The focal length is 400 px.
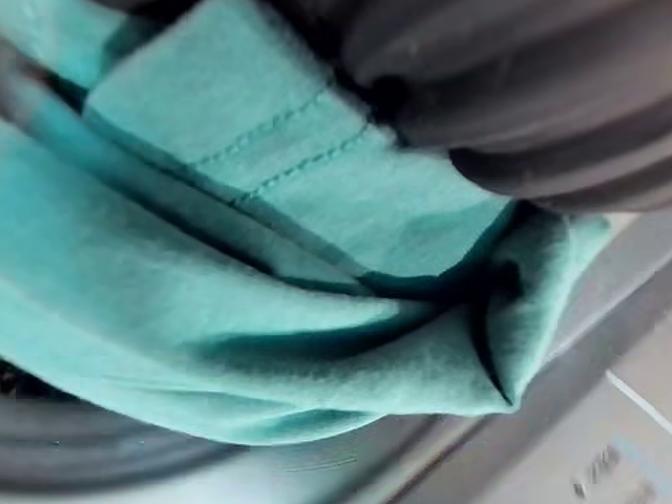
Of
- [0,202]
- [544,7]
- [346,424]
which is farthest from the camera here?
[346,424]

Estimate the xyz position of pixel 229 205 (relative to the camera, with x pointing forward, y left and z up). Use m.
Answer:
(0.072, 0.018, 0.008)

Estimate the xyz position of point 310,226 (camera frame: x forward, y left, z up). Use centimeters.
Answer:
(7.5, 0.5, 0.5)

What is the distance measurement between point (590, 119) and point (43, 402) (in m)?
0.14

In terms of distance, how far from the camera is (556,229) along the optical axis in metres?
0.07

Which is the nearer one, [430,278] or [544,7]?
[544,7]

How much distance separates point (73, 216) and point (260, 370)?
0.130ft

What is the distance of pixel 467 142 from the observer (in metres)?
0.06

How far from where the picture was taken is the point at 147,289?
0.227 feet

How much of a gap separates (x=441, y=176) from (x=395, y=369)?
0.125ft

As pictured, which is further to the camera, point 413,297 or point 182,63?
point 413,297

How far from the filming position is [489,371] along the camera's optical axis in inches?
3.25

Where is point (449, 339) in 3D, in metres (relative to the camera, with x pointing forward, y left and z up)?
(0.082, -0.024, -0.019)

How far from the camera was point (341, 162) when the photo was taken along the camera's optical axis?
2.69 inches

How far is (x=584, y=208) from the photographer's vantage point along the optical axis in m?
0.07

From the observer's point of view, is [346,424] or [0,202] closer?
[0,202]

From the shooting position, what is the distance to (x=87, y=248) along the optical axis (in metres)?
0.07

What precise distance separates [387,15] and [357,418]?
81 millimetres

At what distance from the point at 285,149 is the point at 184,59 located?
0.02 metres

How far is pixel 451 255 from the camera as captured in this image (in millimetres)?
83

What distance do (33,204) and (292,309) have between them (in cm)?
4.4

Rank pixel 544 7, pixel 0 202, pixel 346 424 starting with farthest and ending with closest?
pixel 346 424 > pixel 0 202 > pixel 544 7

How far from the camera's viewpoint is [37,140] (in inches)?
2.67
